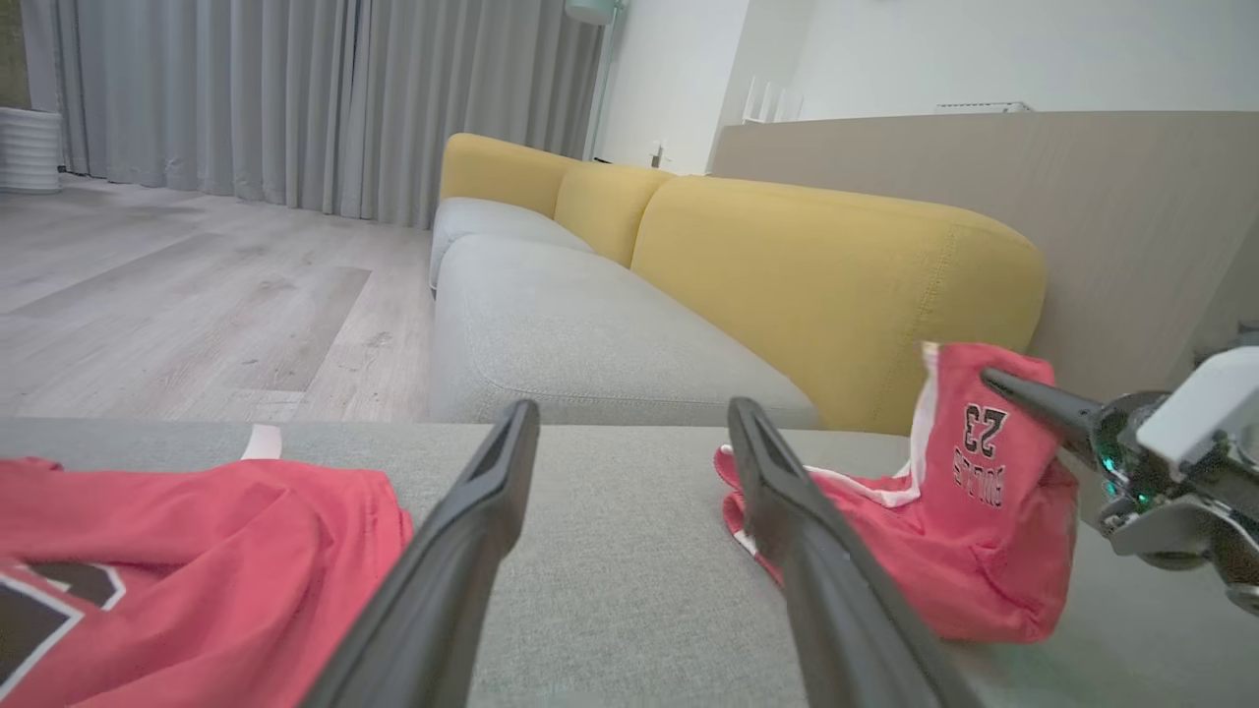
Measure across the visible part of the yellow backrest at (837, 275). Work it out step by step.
Real size ≈ 41.0 cm
Endpoints: (820, 414), (848, 194)
Size in the image = √((848 − 820)² + (414 − 194)²) = 222 px
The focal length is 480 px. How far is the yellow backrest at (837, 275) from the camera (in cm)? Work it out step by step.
Distance from the camera = focal length × real size ÷ size in the image = 480 × 41.0 ÷ 222 = 88.6 cm
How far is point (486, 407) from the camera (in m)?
0.564
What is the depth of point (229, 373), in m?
1.053
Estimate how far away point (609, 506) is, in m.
0.314
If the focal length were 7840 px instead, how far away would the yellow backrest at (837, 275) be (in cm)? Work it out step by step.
Distance from the camera = focal length × real size ÷ size in the image = 7840 × 41.0 ÷ 222 = 1447.9 cm
